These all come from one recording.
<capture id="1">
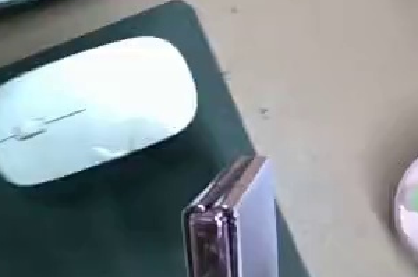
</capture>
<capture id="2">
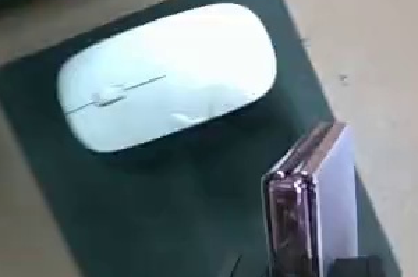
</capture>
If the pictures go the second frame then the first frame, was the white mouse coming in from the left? No.
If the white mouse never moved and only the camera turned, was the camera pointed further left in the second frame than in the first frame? Yes.
